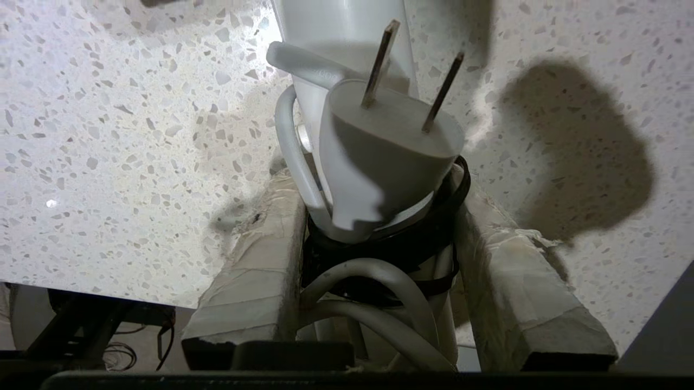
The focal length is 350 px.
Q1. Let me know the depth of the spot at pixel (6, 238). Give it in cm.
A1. Depth: 16.2 centimetres.

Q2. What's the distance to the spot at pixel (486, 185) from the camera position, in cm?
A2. That's 16.0 centimetres.

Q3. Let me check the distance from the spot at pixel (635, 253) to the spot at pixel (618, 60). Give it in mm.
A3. Roughly 103 millimetres.

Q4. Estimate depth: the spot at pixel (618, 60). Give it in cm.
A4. Estimated at 13.8 centimetres.

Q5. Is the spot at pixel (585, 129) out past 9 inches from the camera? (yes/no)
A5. No.

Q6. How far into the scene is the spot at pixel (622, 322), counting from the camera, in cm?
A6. Approximately 19.9 centimetres.

